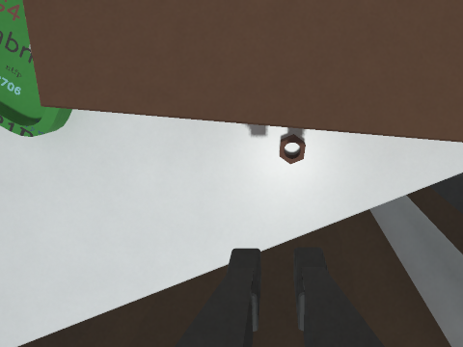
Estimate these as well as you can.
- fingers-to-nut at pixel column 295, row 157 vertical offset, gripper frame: Up: 1.4cm
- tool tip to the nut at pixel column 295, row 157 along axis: 9.7cm
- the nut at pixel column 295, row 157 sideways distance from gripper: Right: 1.3cm
